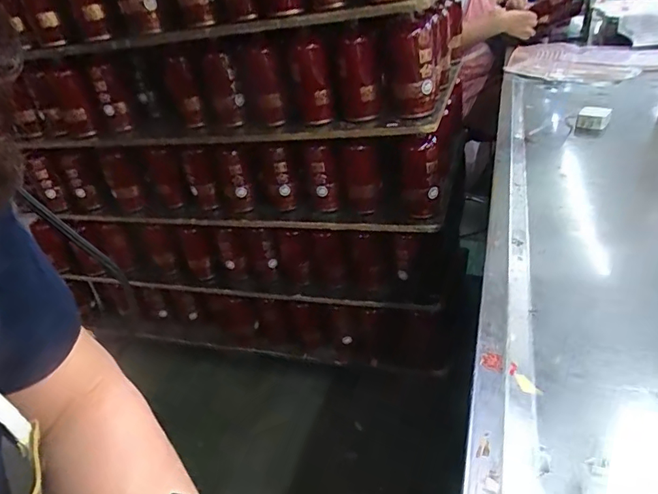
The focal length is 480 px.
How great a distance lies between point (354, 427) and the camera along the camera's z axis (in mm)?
1260

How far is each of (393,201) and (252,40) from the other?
43.2 cm

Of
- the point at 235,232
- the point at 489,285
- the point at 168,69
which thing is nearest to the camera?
the point at 489,285

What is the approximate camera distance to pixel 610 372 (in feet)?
1.204

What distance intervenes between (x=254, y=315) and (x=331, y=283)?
10.35 inches

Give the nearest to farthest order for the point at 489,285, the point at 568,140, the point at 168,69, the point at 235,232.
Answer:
1. the point at 489,285
2. the point at 568,140
3. the point at 168,69
4. the point at 235,232

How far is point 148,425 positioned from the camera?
0.327m

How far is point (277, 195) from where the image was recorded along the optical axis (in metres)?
1.100

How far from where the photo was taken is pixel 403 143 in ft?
3.084

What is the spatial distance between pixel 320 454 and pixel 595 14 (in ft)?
6.129

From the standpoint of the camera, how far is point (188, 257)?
1.277 meters

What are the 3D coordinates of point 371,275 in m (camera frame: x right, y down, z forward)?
(0.099, 0.066, 1.111)

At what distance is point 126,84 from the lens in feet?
3.865

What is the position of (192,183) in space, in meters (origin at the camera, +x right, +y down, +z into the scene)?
(-0.333, -0.156, 1.178)

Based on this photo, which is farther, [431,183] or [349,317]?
[349,317]

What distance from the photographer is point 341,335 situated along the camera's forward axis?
4.044 feet

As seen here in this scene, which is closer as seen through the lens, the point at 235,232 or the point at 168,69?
the point at 168,69

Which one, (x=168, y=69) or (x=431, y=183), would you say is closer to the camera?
(x=431, y=183)

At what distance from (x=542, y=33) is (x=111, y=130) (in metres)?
1.311

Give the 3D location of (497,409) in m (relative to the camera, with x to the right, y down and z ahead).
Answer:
(0.122, 0.118, 0.350)

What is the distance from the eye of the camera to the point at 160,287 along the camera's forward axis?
139.1 cm

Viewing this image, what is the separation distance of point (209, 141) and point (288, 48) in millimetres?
299

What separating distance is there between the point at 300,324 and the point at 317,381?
0.161 metres
